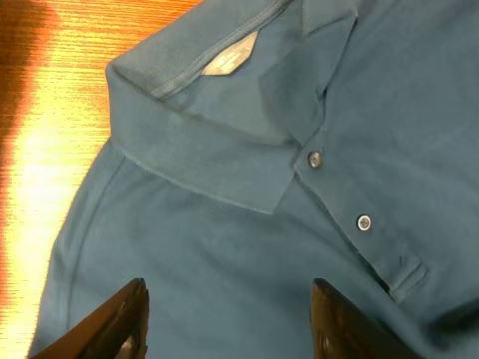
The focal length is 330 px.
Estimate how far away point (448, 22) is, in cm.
26.0
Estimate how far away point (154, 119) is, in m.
0.226
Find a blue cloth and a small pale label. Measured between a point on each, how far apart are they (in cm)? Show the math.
Blue cloth: pixel (398, 86), depth ≈ 25.3 cm
Small pale label: pixel (230, 59), depth ≈ 23.4 cm
Offset in the image plane ≈ 13.3 cm
Depth offset = 25.3 - 23.4 = 1.9 cm
Distance = √(offset in the image plane² + depth offset²) = √(13.3² + 1.9²) = 13.4 cm
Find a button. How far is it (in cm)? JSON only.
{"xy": [314, 161], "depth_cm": 24.1}
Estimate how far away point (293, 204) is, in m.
0.238
